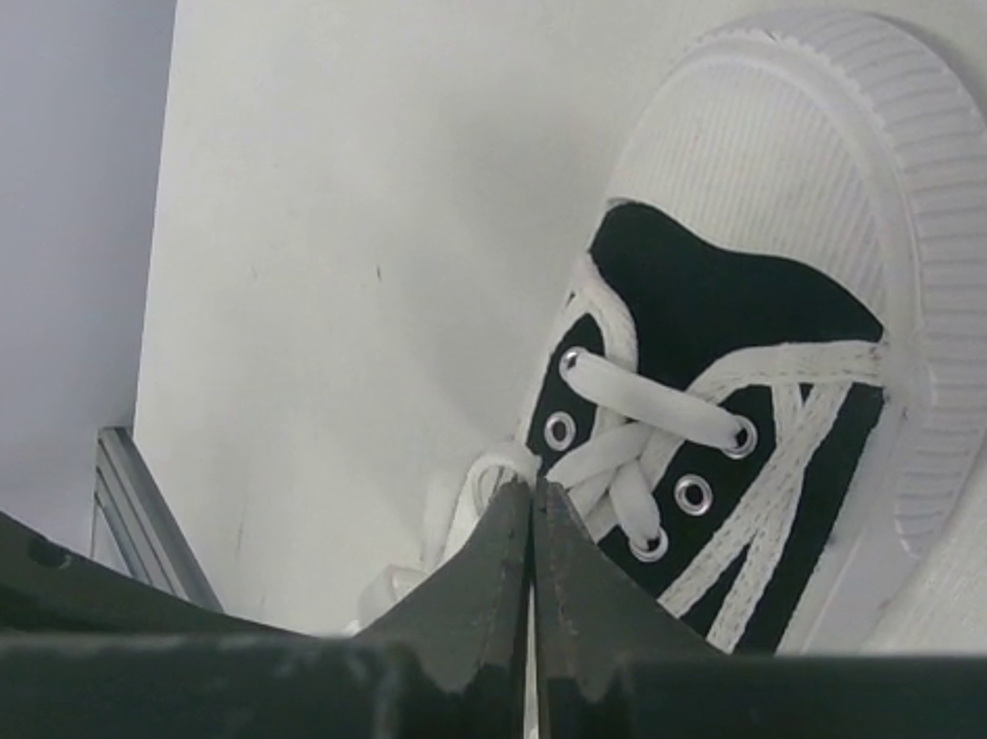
From the camera's view, does the sneaker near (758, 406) add to the count of things on the gripper's right side?
yes
Which image half, left or right, should the arm drop a lid in so it is on the other side from the sneaker?
left
